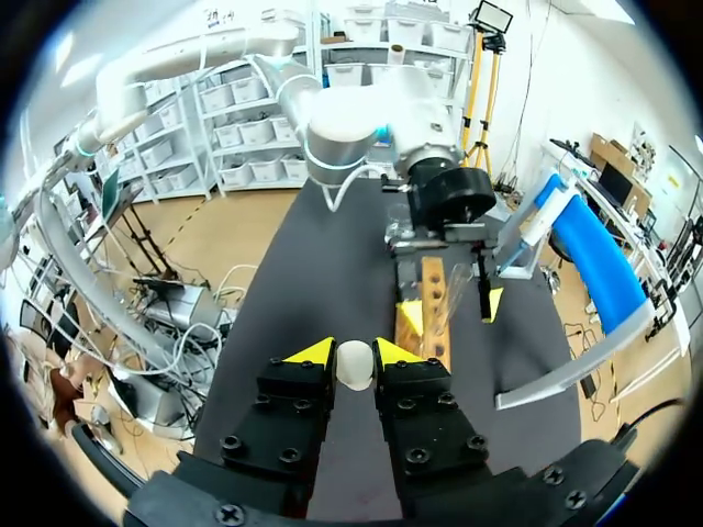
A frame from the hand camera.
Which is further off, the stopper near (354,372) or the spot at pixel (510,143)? spot at pixel (510,143)
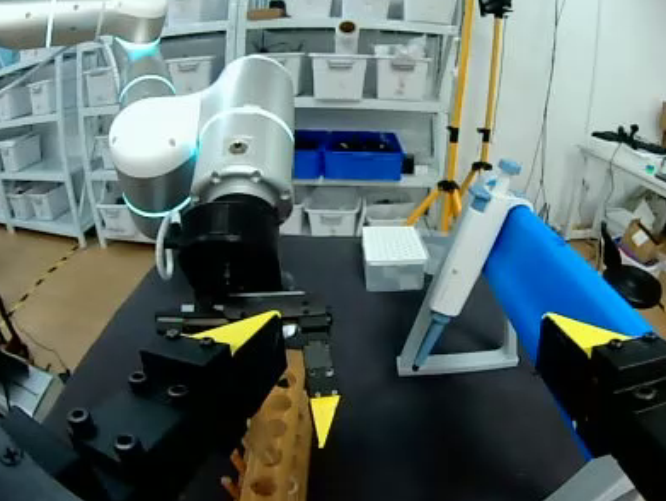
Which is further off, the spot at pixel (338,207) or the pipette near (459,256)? spot at pixel (338,207)
